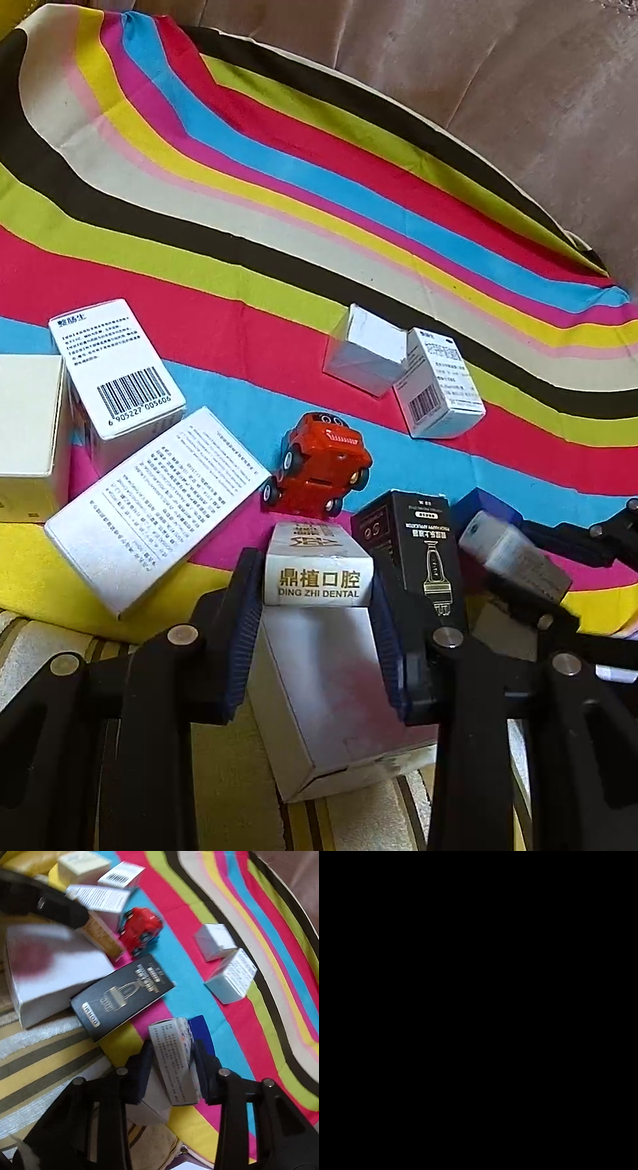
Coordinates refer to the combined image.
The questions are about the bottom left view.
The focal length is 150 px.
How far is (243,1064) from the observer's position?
0.624ft

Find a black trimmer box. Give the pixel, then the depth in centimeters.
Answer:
(123, 996), 11.3 centimeters

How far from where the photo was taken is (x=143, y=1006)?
118 mm

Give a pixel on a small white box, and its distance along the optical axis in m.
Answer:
(147, 1106), 0.089 m

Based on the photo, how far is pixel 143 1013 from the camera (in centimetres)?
15.6

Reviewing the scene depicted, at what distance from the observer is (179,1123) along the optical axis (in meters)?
0.144

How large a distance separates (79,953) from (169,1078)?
0.118 meters

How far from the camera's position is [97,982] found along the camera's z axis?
0.108 m

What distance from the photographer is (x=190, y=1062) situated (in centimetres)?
10.7

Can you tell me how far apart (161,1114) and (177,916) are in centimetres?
24.4

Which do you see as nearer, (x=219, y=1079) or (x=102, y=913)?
(x=219, y=1079)

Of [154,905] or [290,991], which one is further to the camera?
[290,991]

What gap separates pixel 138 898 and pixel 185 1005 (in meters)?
0.175

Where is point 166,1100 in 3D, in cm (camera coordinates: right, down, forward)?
(0.4, 7.0, 10.3)

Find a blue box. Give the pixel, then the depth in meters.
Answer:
(201, 1030), 0.140 meters

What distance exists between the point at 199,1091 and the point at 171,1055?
0.132 feet

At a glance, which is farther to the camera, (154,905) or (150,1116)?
(154,905)

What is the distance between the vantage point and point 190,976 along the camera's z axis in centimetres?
18.4

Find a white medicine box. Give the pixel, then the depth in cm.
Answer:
(174, 1059), 10.5 cm

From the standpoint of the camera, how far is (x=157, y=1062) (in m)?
0.114

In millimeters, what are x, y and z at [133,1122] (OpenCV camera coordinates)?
(-25, 95, 102)
